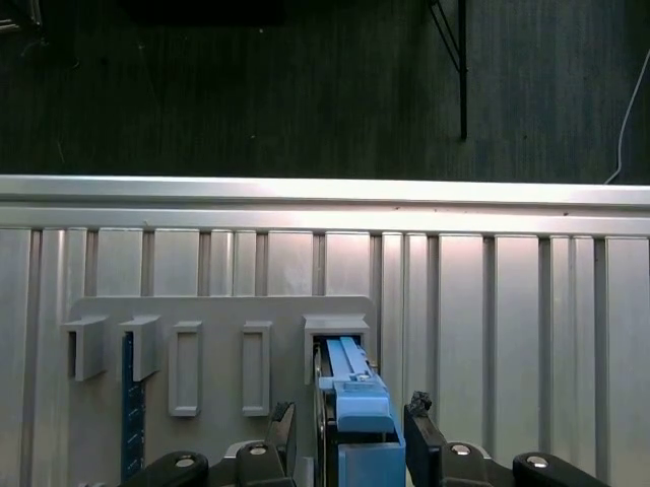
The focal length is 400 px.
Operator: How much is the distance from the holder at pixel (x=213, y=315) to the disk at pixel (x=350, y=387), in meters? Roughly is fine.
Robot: I get 0.16 m.
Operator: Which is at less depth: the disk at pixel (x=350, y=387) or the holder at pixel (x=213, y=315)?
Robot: Should be the disk.
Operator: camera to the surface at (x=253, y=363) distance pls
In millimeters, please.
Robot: Close to 260 mm.
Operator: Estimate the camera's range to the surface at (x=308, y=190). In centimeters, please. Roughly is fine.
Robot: Approximately 28 cm.
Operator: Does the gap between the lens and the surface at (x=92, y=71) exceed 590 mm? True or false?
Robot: True.
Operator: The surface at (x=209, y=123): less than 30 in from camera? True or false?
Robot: False.
